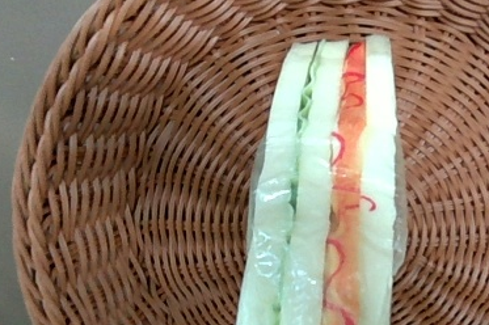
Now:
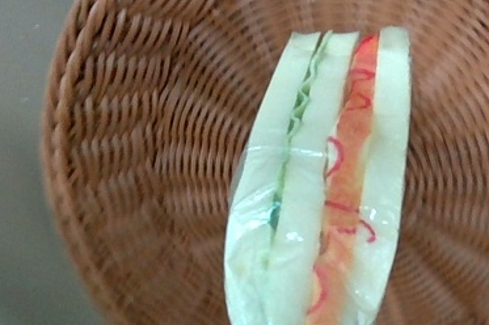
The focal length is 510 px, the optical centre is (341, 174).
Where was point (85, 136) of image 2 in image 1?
[65, 178]
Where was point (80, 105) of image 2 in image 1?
[64, 143]
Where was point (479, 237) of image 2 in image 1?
[479, 293]
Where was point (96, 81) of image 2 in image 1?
[84, 118]
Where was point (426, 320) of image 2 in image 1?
out of view
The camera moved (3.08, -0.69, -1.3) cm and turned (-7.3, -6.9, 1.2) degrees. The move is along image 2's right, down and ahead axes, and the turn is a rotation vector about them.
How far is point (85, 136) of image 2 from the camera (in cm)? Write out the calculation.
Match in image 1: (65, 178)
Lens distortion: small
Without the rotation = (65, 178) rotated by (7.3, 6.9, -1.2) degrees = (138, 119)
Shift in x = 138 − 85 = 53 px
Pixels from centre = 138 − 341 = -203 px
Depth = (focal length × move right − pixels from centre × move ahead) / shift = (510 × 3.08 − (-203) × (-1.3)) / 53 = (1570.8 − 263.9) / 53 = 1306.9 / 53 = 24.7 cm
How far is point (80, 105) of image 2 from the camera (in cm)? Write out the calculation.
Match in image 1: (64, 143)
Lens distortion: small
Without the rotation = (64, 143) rotated by (7.3, 6.9, -1.2) degrees = (134, 85)
Shift in x = 134 − 80 = 54 px
Pixels from centre = 134 − 341 = -207 px
Depth = (focal length × move right − pixels from centre × move ahead) / shift = (510 × 3.08 − (-207) × (-1.3)) / 54 = (1570.8 − 269.1) / 54 = 1301.7 / 54 = 24.1 cm
